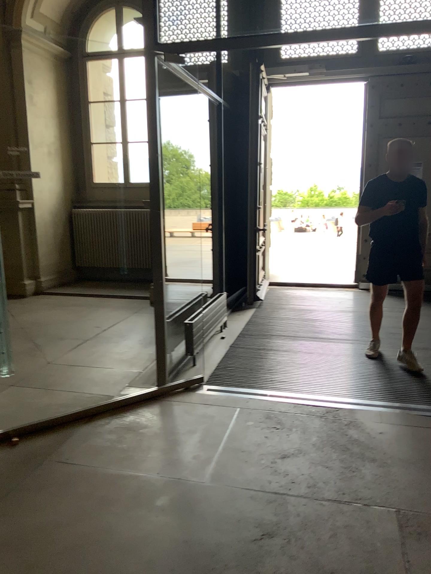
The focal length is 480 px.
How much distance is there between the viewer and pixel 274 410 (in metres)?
3.12

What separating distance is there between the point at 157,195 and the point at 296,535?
2206 millimetres

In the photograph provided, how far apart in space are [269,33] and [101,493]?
2781mm

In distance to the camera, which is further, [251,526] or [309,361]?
[309,361]

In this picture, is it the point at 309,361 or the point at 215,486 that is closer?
the point at 215,486

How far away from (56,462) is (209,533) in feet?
3.25

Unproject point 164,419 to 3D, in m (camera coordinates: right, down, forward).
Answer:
(-0.33, 0.85, 3.02)

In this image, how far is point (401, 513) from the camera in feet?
6.94

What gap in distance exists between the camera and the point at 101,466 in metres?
2.50

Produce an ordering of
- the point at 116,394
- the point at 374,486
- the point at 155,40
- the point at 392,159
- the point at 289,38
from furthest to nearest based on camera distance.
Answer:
the point at 392,159 > the point at 116,394 > the point at 155,40 > the point at 289,38 > the point at 374,486

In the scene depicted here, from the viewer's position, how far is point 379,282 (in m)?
3.96

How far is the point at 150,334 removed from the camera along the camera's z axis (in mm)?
4699

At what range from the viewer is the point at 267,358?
4070mm

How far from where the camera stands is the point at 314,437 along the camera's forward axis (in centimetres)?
277

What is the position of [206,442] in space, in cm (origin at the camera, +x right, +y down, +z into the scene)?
(-6, 90, 273)

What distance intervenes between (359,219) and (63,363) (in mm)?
2714

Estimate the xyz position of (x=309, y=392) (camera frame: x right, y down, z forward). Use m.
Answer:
(0.66, 0.76, 3.38)

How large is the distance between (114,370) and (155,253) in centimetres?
111

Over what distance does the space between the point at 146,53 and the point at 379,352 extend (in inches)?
119

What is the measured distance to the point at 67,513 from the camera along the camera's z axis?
2.13 meters

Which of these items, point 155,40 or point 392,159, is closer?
point 155,40

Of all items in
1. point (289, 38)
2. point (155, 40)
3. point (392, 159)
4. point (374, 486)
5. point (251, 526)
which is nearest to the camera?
point (251, 526)

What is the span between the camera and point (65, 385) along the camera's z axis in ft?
11.6
